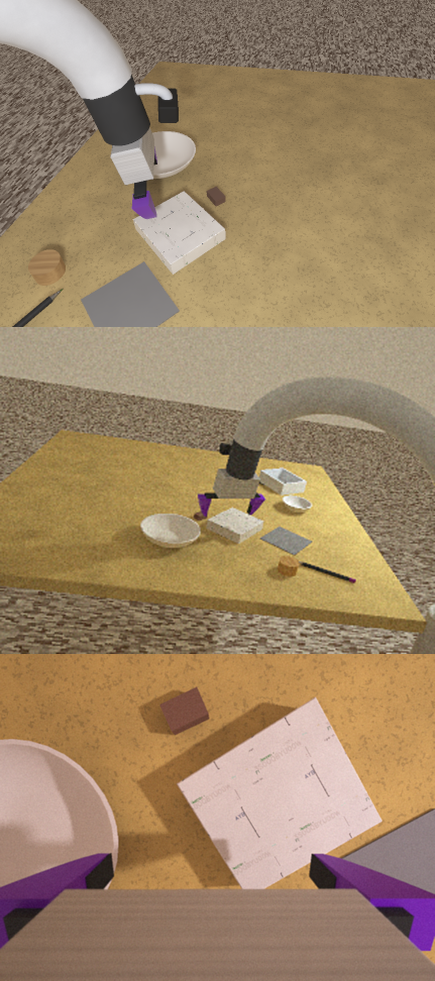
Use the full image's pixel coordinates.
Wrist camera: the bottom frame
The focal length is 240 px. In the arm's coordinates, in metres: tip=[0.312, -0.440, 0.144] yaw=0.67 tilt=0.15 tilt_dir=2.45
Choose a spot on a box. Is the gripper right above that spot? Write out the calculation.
Box: pixel (281, 798)
Spot straight below the gripper: (214, 841)
Offset right in the image ~ 0.044 m
Offset up in the image ~ 0.035 m
Image right, in the arm's axes = (cos(yaw), sin(yaw)) = (cos(0.67), sin(0.67)) = (0.784, 0.621)
Image up, in the arm's axes = (-sin(yaw), cos(yaw)) = (-0.621, 0.784)
Move = offset right * image right + offset up * image up = 0.044 * (0.784, 0.621) + 0.035 * (-0.621, 0.784) = (0.013, 0.055) m
New position = tip + move = (0.312, -0.440) + (0.013, 0.055) = (0.325, -0.385) m
Length of the move = sqrt(0.013**2 + 0.055**2) = 0.057 m
Lined up (within 0.02 m)? 0.057 >= 0.02, so no
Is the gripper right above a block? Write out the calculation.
Block: pixel (185, 711)
Spot straight below the gripper: (214, 841)
Offset right in the image ~ -0.022 m
Offset up in the image ~ 0.095 m
Image right, in the arm's axes = (cos(yaw), sin(yaw)) = (cos(0.67), sin(0.67)) = (0.784, 0.621)
Image up, in the arm's axes = (-sin(yaw), cos(yaw)) = (-0.621, 0.784)
Move = offset right * image right + offset up * image up = -0.022 * (0.784, 0.621) + 0.095 * (-0.621, 0.784) = (-0.076, 0.061) m
New position = tip + move = (0.312, -0.440) + (-0.076, 0.061) = (0.236, -0.379) m
Length of the move = sqrt((-0.076)**2 + 0.061**2) = 0.097 m
Lined up (within 0.02 m)? 0.097 >= 0.02, so no
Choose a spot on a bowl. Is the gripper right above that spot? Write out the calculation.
Bowl: pixel (49, 811)
Spot straight below the gripper: (214, 841)
Offset right in the image ~ -0.130 m
Offset up in the image ~ 0.023 m
Image right, in the arm's axes = (cos(yaw), sin(yaw)) = (cos(0.67), sin(0.67)) = (0.784, 0.621)
Image up, in the arm's axes = (-sin(yaw), cos(yaw)) = (-0.621, 0.784)
Move = offset right * image right + offset up * image up = -0.130 * (0.784, 0.621) + 0.023 * (-0.621, 0.784) = (-0.116, -0.063) m
New position = tip + move = (0.312, -0.440) + (-0.116, -0.063) = (0.196, -0.503) m
Length of the move = sqrt((-0.116)**2 + (-0.063)**2) = 0.132 m
Lined up (within 0.02 m)? 0.132 >= 0.02, so no
